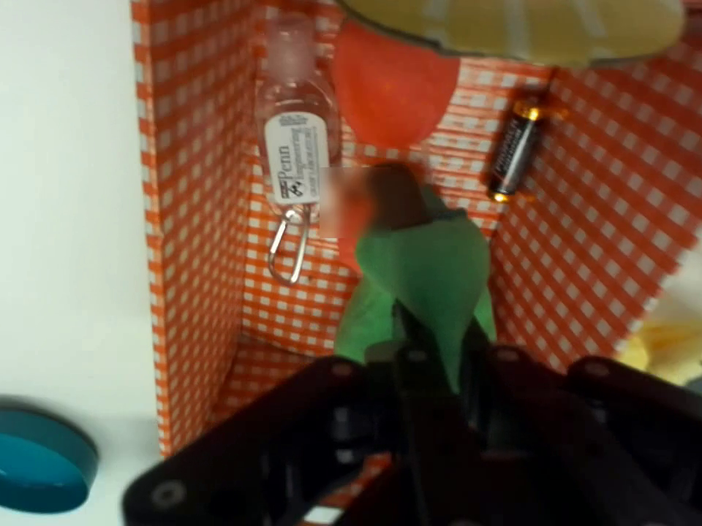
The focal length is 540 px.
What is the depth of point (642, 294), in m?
0.191
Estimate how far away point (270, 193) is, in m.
0.269
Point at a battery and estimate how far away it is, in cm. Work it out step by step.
Position in the image: (521, 136)
Edges: (495, 201), (535, 99)
Size in pixels = √((535 − 495)² + (201 − 99)²) = 110 px
True size ≈ 4.9 cm
Depth = focal length × true size / size in pixels = 540 × 4.9 / 110 = 24.1 cm
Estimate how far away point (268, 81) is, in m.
0.233
